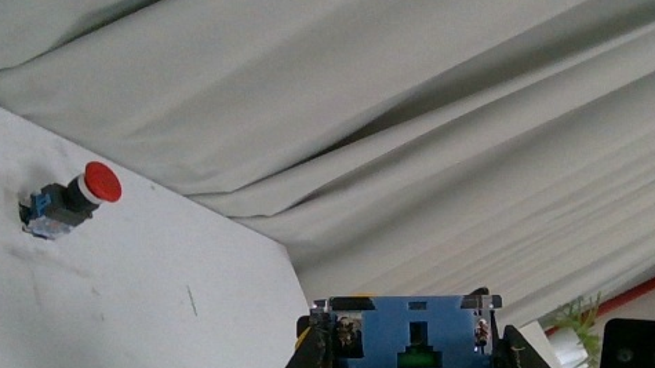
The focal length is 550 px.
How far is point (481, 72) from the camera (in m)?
0.705
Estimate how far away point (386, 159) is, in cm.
83.5
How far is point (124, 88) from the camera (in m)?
0.506
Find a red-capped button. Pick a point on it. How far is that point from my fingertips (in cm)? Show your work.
Where the fingertips would meet: pixel (404, 324), depth ≈ 10.2 cm
Red-capped button: pixel (102, 181), depth ≈ 45.2 cm
Forward = object depth - fingertip depth = 45.2 - 10.2 = 35.0 cm
Right of the fingertips ≈ -21.8 cm
Down from the fingertips ≈ -4.4 cm
Total distance = sqrt(forward^2 + right^2 + down^2) = sqrt(35.0^2 + (-21.8)^2 + (-4.4)^2) = 41.5 cm
